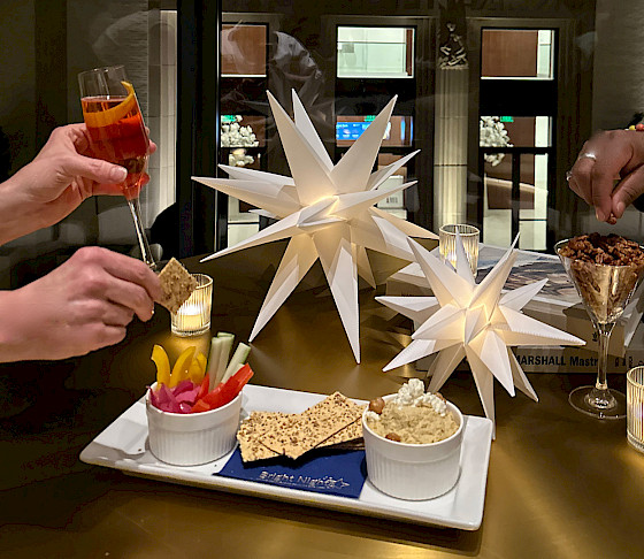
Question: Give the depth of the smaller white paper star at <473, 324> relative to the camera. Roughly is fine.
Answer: The depth is 119 centimeters.

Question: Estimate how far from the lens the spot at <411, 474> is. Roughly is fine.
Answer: Depth: 105 centimeters.

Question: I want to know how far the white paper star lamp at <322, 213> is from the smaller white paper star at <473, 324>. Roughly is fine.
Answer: Approximately 27 centimeters.

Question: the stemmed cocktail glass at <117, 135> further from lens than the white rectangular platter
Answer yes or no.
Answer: yes

